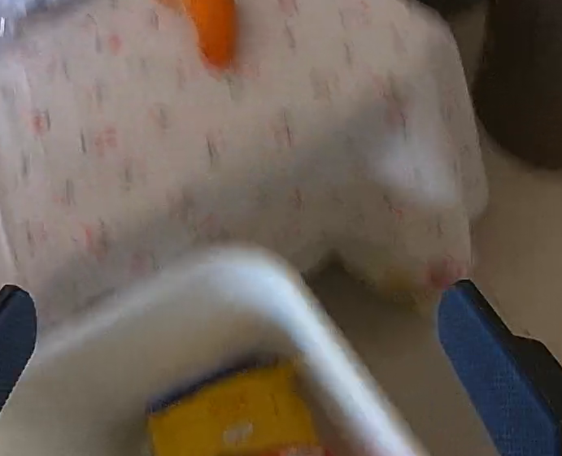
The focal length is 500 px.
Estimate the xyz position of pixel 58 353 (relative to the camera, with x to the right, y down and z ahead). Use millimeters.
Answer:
(-119, 73, 251)

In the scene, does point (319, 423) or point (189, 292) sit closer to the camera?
point (189, 292)

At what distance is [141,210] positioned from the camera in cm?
21.3

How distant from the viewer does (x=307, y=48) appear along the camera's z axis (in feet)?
0.821

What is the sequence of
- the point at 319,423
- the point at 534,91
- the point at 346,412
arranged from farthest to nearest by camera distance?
the point at 534,91 > the point at 319,423 > the point at 346,412

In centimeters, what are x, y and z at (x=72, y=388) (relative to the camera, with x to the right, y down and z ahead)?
(-13.5, 11.2, 30.3)

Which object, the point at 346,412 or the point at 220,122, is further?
the point at 346,412

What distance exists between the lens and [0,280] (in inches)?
7.87

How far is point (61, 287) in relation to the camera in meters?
0.215

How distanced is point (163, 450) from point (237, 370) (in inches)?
3.90

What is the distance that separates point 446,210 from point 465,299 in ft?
0.715

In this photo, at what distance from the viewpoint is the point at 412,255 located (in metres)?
0.350

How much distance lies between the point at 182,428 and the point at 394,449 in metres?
0.222

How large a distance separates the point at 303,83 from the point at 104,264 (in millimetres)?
129

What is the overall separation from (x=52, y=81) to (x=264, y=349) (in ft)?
0.895

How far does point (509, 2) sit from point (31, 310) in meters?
0.470

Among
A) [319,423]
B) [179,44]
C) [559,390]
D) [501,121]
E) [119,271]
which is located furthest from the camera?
[501,121]

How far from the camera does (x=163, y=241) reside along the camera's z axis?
233 millimetres

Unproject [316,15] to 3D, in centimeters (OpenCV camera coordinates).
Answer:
(2.2, -11.8, 26.3)

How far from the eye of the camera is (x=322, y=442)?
398 mm

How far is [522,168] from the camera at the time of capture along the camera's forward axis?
1.829 ft

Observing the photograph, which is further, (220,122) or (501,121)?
(501,121)

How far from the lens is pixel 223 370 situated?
16.89 inches
